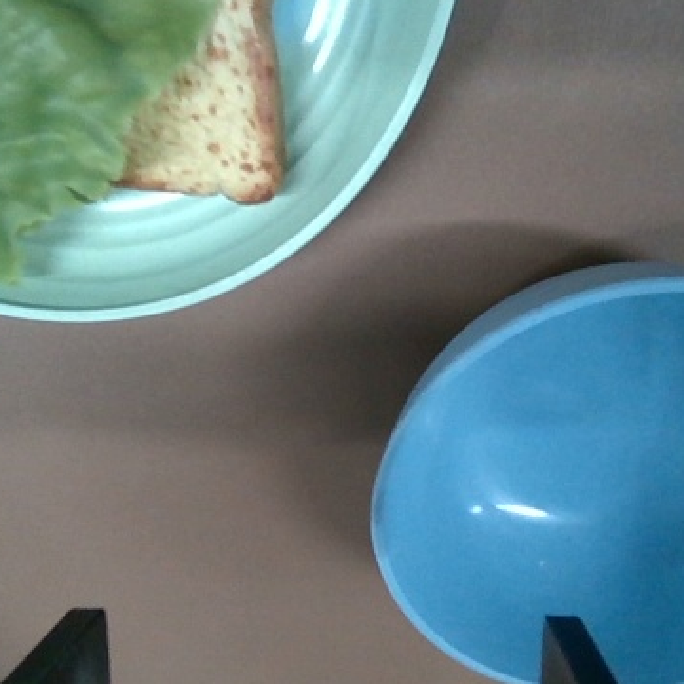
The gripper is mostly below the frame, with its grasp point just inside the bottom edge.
To touch the blue bowl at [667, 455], the robot must shift its gripper 106 millimetres right, 30 millimetres up and 77 millimetres forward.
